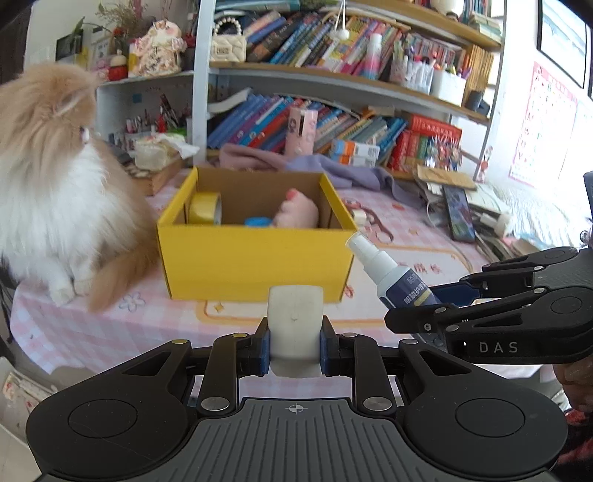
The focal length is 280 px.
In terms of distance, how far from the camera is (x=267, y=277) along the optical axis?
0.345m

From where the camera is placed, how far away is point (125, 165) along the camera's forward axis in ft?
2.160

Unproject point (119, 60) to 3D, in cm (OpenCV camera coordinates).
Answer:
(-58.3, -63.6, 58.6)

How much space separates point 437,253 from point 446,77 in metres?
0.559

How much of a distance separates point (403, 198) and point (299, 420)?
0.791 m

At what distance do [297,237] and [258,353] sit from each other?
8.90 inches

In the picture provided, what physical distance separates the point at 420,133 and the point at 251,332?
877 millimetres

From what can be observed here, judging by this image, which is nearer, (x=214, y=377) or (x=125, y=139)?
(x=214, y=377)

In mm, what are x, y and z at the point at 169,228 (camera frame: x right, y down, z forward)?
(-145, -31, 289)

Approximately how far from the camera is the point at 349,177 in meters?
0.762

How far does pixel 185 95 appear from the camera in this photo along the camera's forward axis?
85.6cm

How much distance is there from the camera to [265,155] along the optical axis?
2.321 feet

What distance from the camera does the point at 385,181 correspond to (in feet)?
2.546

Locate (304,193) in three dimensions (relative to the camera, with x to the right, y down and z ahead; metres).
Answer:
(0.011, -0.114, 0.499)

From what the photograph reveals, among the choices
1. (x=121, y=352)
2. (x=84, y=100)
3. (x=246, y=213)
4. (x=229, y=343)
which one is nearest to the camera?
(x=229, y=343)

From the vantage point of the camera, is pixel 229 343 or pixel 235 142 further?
pixel 235 142

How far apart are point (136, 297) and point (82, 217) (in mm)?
138

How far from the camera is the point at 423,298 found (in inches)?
6.95

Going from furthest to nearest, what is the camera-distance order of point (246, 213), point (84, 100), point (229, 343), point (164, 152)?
point (164, 152) → point (246, 213) → point (84, 100) → point (229, 343)

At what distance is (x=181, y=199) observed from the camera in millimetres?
365

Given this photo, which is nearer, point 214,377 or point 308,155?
point 214,377

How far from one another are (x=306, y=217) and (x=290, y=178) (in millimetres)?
85

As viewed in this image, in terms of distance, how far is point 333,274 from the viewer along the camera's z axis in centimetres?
35.7
